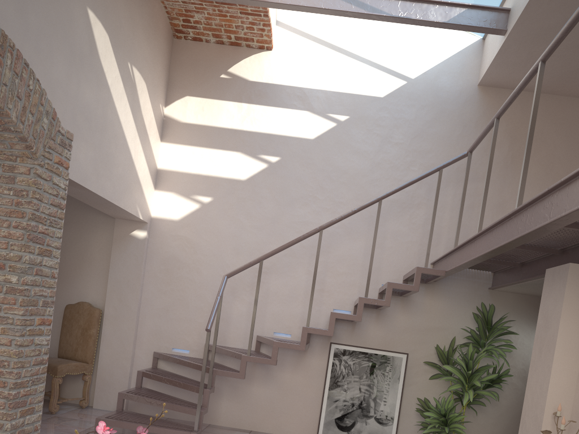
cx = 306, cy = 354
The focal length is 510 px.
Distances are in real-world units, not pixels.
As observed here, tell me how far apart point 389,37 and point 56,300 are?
16.1ft

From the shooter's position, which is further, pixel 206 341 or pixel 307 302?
pixel 307 302

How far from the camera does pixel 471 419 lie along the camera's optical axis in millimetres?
5948

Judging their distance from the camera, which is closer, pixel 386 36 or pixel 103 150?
pixel 103 150

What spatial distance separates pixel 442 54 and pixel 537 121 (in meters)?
1.30

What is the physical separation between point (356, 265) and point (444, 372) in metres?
1.56

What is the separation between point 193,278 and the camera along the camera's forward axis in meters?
6.01

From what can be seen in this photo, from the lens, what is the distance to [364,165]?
5852 millimetres

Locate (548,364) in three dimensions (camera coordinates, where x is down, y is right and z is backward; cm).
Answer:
(8, 173, -367)

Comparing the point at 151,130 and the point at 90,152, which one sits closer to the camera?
the point at 90,152

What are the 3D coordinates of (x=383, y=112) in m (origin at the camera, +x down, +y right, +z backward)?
(-2.74, 0.87, -5.81)

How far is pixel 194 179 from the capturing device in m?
5.95

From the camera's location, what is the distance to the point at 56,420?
5.27 m

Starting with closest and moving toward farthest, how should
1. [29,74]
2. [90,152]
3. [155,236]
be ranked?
[29,74], [90,152], [155,236]

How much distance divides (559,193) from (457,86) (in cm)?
385

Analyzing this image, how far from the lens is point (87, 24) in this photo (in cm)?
408

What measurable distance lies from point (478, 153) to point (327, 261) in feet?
6.83

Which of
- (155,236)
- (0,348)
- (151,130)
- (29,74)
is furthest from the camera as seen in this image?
(155,236)

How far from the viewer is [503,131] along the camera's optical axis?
5.76 m

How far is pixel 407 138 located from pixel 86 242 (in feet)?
12.9

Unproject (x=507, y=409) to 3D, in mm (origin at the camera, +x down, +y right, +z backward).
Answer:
(649, 2317, -5921)

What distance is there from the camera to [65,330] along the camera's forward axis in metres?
5.99

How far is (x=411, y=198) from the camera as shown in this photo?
5846 millimetres
